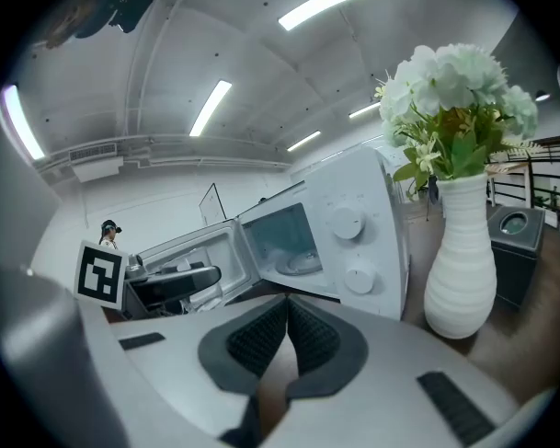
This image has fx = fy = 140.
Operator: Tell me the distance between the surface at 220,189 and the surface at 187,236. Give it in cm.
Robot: 374.8cm
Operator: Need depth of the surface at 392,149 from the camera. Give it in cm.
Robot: 340.3cm
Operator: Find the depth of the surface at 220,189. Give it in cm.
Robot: 369.2cm
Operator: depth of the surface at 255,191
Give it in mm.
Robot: 4569mm
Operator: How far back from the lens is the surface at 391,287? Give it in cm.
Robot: 13.2cm
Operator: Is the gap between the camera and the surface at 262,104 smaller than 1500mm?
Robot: no
